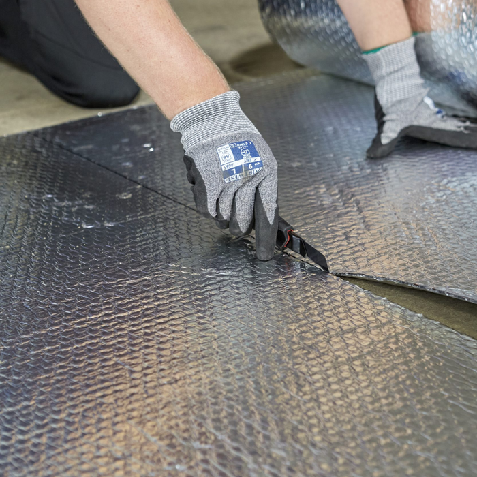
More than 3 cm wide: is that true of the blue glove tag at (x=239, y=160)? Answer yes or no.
Yes.
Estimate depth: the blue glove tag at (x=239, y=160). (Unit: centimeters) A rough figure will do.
The distance between the lens and the blue glove tag at (x=239, y=160) is 94 cm.
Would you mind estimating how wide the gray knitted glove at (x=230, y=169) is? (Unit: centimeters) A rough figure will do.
The breadth of the gray knitted glove at (x=230, y=169) is about 10 cm.
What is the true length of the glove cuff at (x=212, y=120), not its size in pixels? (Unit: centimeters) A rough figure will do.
The length of the glove cuff at (x=212, y=120) is about 9 cm.
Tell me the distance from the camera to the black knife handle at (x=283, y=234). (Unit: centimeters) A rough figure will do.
Seen from the camera, the black knife handle at (x=283, y=234) lies at a depth of 97 cm.
